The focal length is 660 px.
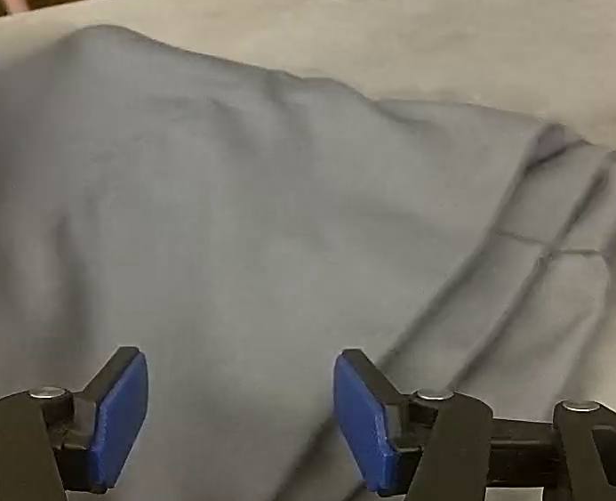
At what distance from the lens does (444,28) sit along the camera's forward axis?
41.4 cm

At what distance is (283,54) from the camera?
16.72 inches

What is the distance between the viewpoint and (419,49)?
1.310 ft

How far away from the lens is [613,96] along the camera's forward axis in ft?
1.095

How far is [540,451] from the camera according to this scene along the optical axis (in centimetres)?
8.7

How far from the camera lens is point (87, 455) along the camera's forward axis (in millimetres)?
85

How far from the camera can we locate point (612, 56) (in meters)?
0.362

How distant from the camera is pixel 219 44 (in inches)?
17.94
